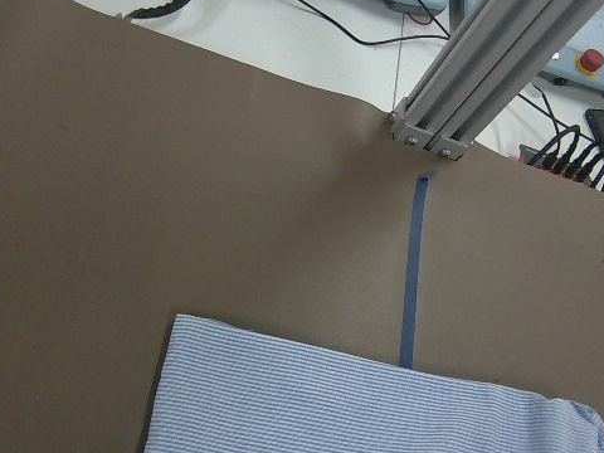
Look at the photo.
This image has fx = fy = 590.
- Report the depth value at the point at (x=176, y=429). Roughly is fine.
- Around 349 millimeters.
- If I drew a straight line from the point at (x=456, y=106) to the point at (x=176, y=429), how long would it be? Roughly is fine.
- Around 311 millimeters.
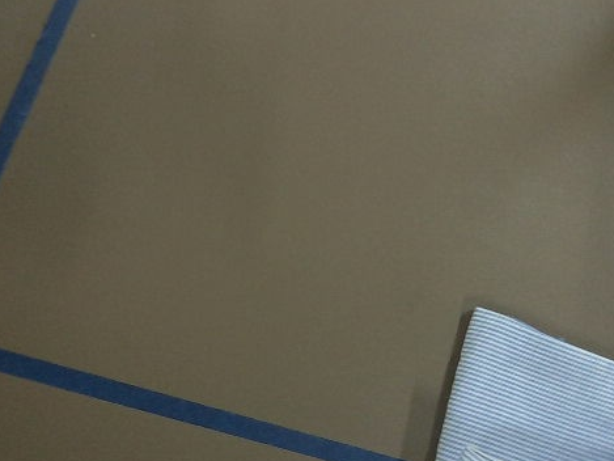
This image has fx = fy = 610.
- Report the depth value at the point at (x=84, y=88). Roughly is fine.
- Around 324 millimeters.
- If I drew a straight line from the point at (x=566, y=22) to the point at (x=93, y=13), how long would it be? Roughly is fine.
- Around 285 millimeters.
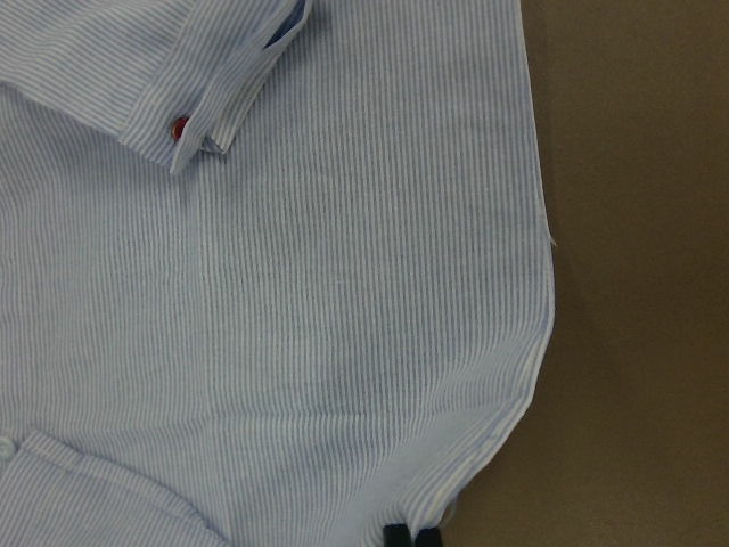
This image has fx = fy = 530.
- Report the depth value at the point at (x=8, y=495). Roughly is fine.
- Around 263 millimeters.
- If I drew a straight line from the point at (x=254, y=173) to the point at (x=302, y=190), how long would it be? Roughly is fine.
- Around 24 millimeters.
